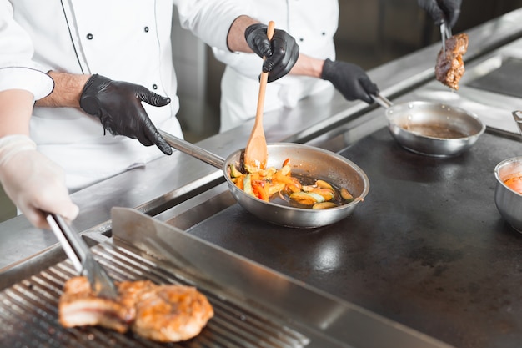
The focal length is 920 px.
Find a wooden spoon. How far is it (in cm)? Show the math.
Location: (258, 133)
Opposite edges: (254, 166), (271, 21)
Apparent size = sqrt((271 - 254)**2 + (166 - 21)**2) = 146 px
Actual size ~ 26.8 cm
Distance from the camera = focal length * actual size / apparent size = 920 * 26.8 / 146 = 168.9 cm
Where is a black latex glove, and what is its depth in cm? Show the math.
Location: (123, 109)
Opposite edges: (85, 83), (171, 148)
Apparent size = sqrt((171 - 85)**2 + (148 - 83)**2) = 108 px
Actual size ~ 19.4 cm
Distance from the camera = focal length * actual size / apparent size = 920 * 19.4 / 108 = 165.3 cm
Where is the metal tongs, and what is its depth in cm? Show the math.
Location: (82, 257)
Opposite edges: (49, 214), (112, 298)
Apparent size = sqrt((112 - 49)**2 + (298 - 214)**2) = 105 px
Actual size ~ 15.2 cm
Distance from the camera = focal length * actual size / apparent size = 920 * 15.2 / 105 = 133.2 cm
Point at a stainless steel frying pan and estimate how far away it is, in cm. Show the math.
Location: (299, 165)
Opposite edges: (161, 133), (364, 195)
Apparent size = sqrt((364 - 161)**2 + (195 - 133)**2) = 212 px
Actual size ~ 38.5 cm
Distance from the camera = focal length * actual size / apparent size = 920 * 38.5 / 212 = 167.1 cm
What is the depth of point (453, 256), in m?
1.54
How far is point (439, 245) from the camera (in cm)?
156.3
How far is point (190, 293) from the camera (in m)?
1.30
